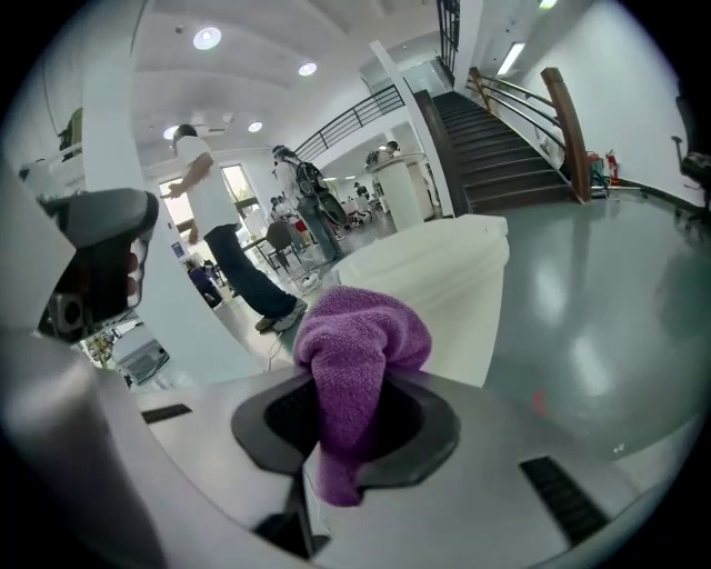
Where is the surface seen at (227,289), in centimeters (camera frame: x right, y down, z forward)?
(-248.0, 17.2, 283.1)

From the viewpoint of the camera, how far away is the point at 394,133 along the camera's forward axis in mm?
4198

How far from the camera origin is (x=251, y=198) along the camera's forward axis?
5.798 metres

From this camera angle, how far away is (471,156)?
5.474 feet

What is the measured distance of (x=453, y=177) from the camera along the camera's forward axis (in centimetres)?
127.2

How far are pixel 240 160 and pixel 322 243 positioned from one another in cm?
671.4

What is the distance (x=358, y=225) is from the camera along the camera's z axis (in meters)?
3.984

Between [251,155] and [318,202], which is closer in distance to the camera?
[318,202]

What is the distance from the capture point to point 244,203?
18.508 ft

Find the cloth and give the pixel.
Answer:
[356,345]

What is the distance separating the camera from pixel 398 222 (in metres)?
1.572

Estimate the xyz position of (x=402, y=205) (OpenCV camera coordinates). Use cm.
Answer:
(45.2, -70.2, 144.6)

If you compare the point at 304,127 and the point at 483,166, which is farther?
the point at 304,127

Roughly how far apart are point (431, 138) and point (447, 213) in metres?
0.738

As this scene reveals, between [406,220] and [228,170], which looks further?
[228,170]

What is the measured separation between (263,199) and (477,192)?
724.4 centimetres

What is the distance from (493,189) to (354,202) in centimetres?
332.6

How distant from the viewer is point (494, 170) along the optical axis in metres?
1.404
